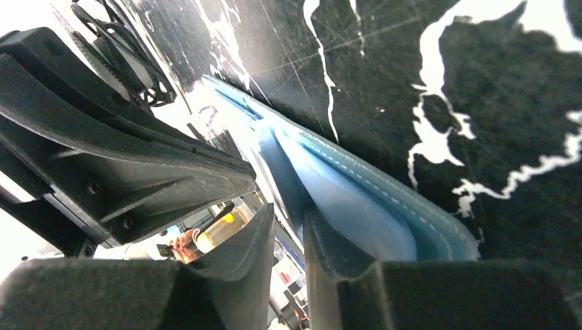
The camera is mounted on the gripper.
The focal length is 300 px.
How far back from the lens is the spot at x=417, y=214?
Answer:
67mm.
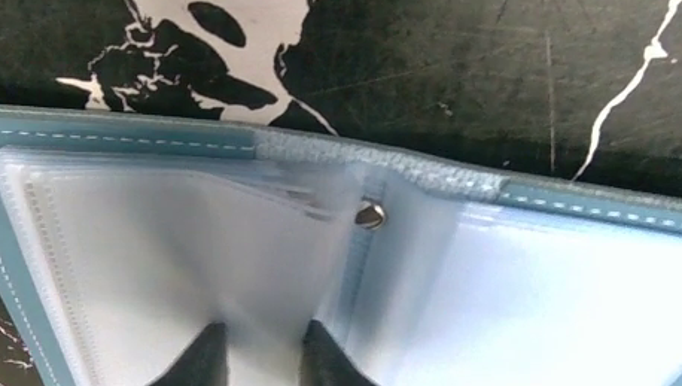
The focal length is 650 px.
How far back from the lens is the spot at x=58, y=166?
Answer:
113mm.
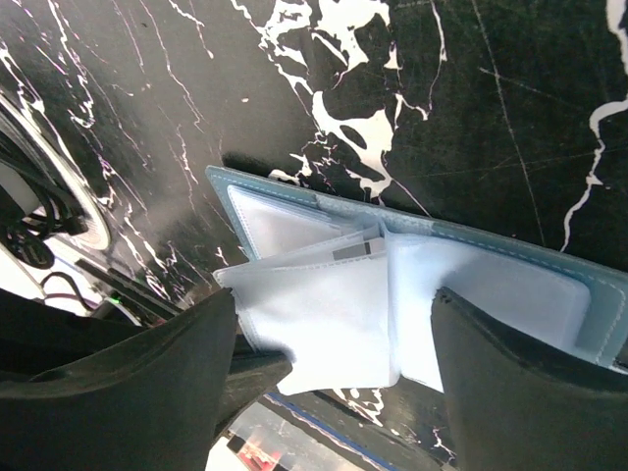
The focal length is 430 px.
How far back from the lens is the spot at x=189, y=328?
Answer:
105mm.
